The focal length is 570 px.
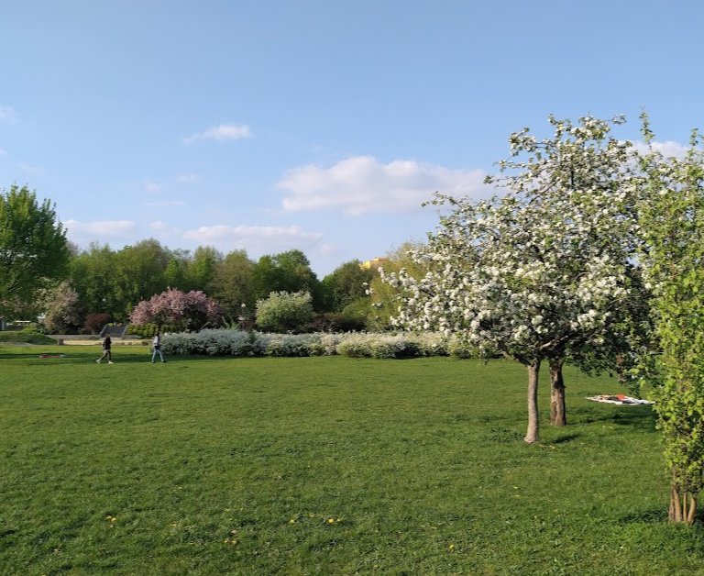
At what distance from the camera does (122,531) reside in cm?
684

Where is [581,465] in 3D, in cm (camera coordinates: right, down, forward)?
(397, 306, 992)

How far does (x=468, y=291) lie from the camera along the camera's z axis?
35.2 ft

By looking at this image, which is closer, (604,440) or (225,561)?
(225,561)

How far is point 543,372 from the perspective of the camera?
2597 cm

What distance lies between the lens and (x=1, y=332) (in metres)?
55.5

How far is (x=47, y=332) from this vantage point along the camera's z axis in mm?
70625

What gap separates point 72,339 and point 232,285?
21538 millimetres

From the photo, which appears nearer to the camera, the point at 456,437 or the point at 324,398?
the point at 456,437

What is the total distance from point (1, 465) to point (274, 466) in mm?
4583

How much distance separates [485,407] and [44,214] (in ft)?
96.0

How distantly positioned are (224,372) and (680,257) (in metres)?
21.9

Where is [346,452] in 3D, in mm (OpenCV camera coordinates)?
(-94, 3081, 10758)

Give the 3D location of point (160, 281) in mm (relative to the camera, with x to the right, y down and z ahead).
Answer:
(-25489, -917, 76625)

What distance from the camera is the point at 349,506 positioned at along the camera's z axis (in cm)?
776

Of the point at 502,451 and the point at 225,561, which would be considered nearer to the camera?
the point at 225,561

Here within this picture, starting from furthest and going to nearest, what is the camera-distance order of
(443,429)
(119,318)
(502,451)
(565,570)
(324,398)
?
(119,318) → (324,398) → (443,429) → (502,451) → (565,570)

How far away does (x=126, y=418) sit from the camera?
1409 cm

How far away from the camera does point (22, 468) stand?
31.2 ft

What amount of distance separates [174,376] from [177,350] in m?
15.2

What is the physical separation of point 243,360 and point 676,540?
2877 centimetres

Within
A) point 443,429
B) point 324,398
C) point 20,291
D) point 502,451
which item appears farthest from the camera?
point 20,291

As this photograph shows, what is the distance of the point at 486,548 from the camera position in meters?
6.36
